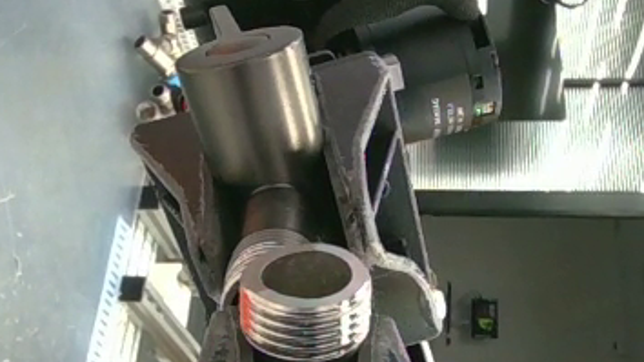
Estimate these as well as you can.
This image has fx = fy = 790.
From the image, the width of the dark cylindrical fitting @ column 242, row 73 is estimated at 0.03 meters.
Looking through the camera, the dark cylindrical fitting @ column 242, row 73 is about 0.17 meters away.
